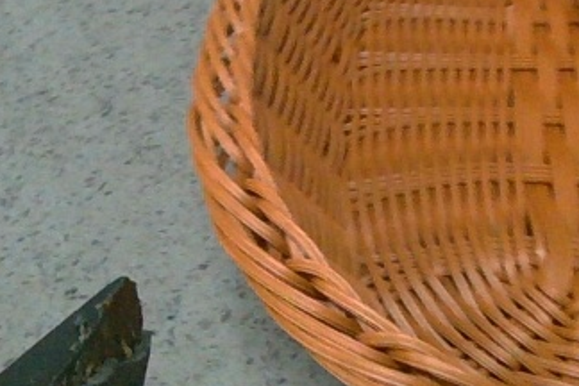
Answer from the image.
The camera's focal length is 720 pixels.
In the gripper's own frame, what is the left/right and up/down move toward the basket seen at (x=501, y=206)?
37 mm to the right, 66 mm down
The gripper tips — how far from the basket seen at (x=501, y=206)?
approximately 135 mm
